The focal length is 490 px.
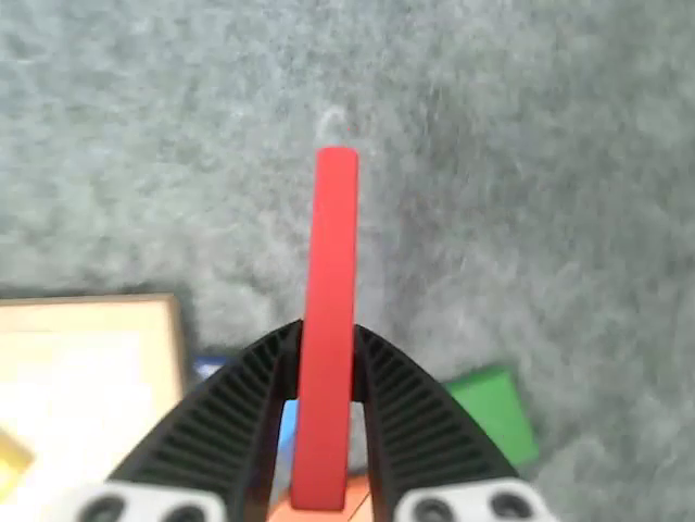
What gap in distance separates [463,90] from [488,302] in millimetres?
74

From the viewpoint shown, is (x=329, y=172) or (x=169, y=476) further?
(x=329, y=172)

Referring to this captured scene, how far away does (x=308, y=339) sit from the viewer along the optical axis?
112 millimetres

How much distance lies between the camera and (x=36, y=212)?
0.171 meters

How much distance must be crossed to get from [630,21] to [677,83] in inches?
1.03

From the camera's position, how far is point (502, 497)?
75 mm

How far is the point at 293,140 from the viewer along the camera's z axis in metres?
0.167

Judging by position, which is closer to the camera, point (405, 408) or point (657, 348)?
point (405, 408)

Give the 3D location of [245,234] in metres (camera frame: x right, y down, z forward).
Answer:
(-0.039, -0.009, 0.172)

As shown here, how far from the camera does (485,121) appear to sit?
0.165m

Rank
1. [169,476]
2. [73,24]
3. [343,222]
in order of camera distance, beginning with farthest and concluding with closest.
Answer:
[73,24] > [343,222] > [169,476]

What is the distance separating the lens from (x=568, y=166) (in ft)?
0.551

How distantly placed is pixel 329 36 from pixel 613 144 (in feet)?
0.334

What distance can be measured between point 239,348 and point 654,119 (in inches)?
6.46

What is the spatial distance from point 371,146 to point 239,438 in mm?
109

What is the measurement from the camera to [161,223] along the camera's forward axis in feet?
0.562

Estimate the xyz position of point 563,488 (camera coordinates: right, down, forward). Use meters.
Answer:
(0.078, 0.086, 0.187)

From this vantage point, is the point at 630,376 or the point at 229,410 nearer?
the point at 229,410

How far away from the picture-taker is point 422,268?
17.4cm

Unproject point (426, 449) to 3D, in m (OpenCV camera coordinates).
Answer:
(0.012, 0.033, 0.087)

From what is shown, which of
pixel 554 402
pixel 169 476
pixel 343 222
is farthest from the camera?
pixel 554 402

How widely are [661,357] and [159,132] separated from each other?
195 millimetres

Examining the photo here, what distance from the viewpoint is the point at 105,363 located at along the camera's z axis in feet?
0.575
